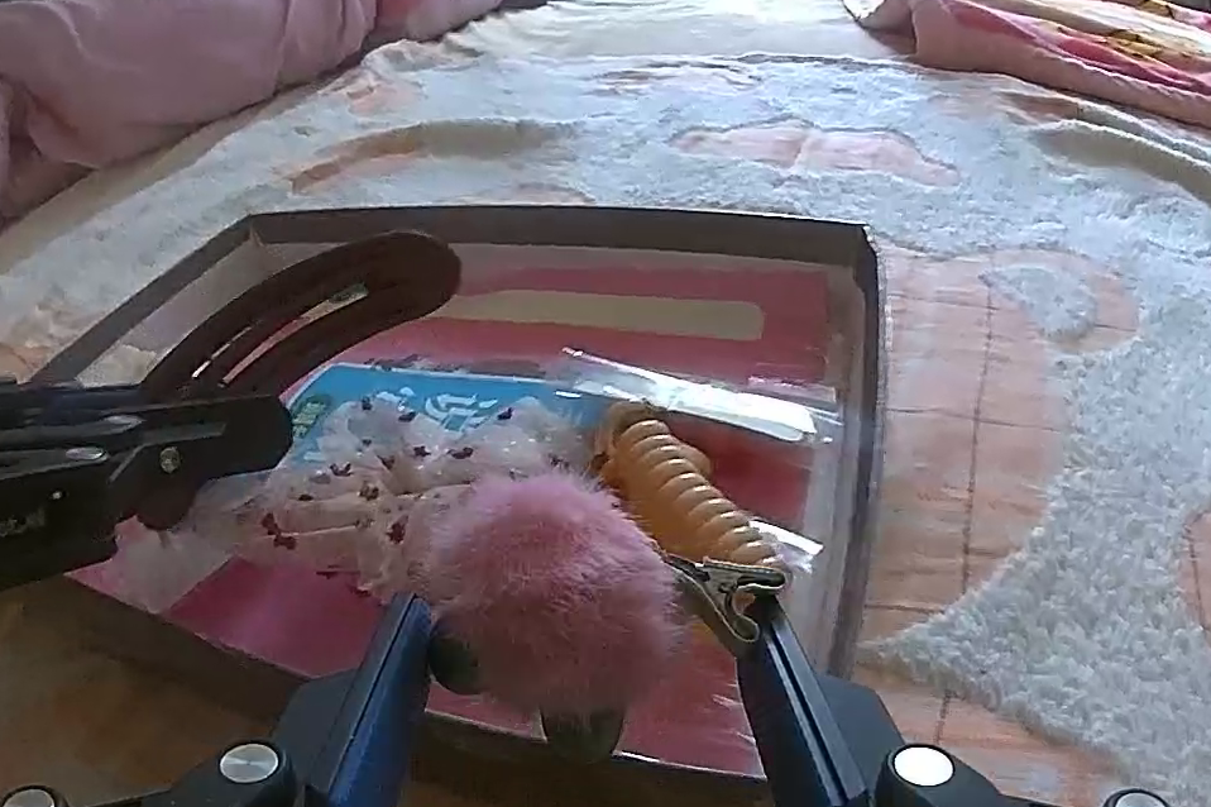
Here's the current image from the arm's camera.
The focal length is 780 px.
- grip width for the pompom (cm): 3.1
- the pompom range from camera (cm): 10.3
